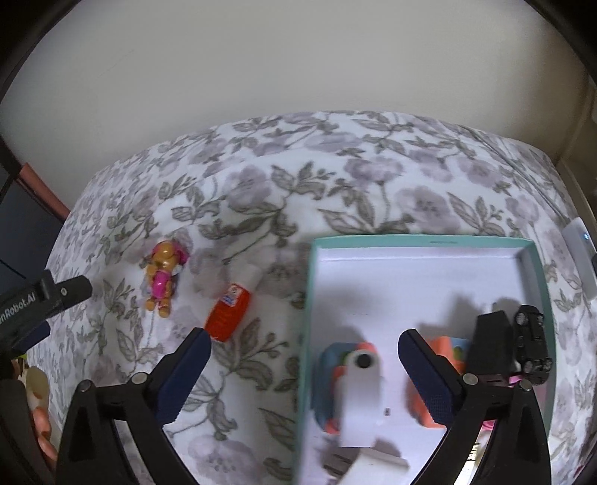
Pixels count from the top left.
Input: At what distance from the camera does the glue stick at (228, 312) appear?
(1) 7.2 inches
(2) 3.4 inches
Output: (1)
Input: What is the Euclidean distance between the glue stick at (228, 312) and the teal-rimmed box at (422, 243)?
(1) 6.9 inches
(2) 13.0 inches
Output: (1)
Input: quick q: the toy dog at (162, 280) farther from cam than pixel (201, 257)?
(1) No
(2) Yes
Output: (1)
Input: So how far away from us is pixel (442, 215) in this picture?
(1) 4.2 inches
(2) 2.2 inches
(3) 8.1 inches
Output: (3)
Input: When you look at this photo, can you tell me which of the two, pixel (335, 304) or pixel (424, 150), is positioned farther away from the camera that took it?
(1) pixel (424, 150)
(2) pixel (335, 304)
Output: (1)
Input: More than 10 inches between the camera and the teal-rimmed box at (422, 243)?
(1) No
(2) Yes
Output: (1)
